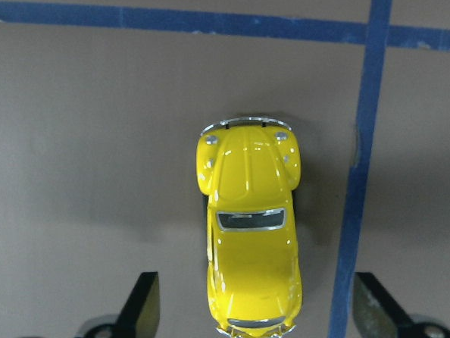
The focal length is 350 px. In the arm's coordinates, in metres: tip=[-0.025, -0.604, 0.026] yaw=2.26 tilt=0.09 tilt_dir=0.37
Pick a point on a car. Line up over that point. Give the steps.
Car: at (248, 155)
Going straight down, the gripper lands at: (254, 283)
Error right in the picture ~ -0.002 m
Error up in the picture ~ 0.059 m
Picture right, in the arm's axes = (cos(yaw), sin(yaw)) = (cos(2.26), sin(2.26)) = (-0.636, 0.772)
Picture up, in the arm's axes = (-sin(yaw), cos(yaw)) = (-0.772, -0.636)
Move = error right * picture right + error up * picture up = -0.002 * (-0.636, 0.772) + 0.059 * (-0.772, -0.636) = (-0.044, -0.039) m
Goal = tip + move = (-0.025, -0.604) + (-0.044, -0.039) = (-0.069, -0.643) m
Distance to move = sqrt((-0.044)**2 + (-0.039)**2) = 0.059 m
Lined up before the move (within 0.02 m)? 0.059 >= 0.02, so no
